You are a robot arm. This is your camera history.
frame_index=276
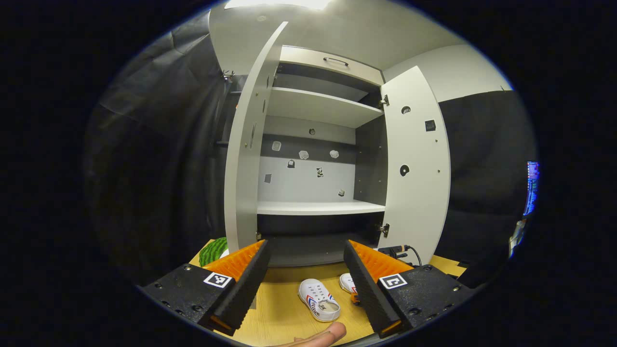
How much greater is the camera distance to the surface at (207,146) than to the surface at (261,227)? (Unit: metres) around 0.153 m
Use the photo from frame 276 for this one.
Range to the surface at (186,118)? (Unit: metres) around 0.526 m
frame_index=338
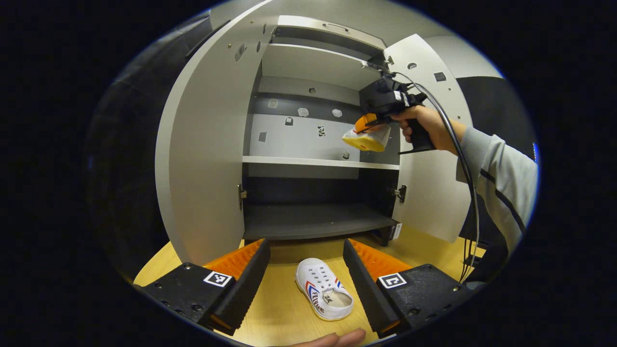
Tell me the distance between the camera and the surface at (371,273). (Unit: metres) around 0.080 m
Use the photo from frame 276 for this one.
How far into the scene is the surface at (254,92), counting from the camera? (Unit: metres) around 0.181 m
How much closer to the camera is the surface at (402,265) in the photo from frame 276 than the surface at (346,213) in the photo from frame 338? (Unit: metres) 0.398 m
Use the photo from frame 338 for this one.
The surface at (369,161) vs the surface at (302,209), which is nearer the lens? the surface at (302,209)
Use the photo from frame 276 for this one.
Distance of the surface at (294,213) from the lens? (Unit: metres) around 0.378 m
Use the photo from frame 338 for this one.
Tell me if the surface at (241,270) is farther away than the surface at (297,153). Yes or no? no
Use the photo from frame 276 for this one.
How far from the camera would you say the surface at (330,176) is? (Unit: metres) around 0.717 m
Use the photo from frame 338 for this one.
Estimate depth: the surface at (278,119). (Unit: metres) around 0.554 m
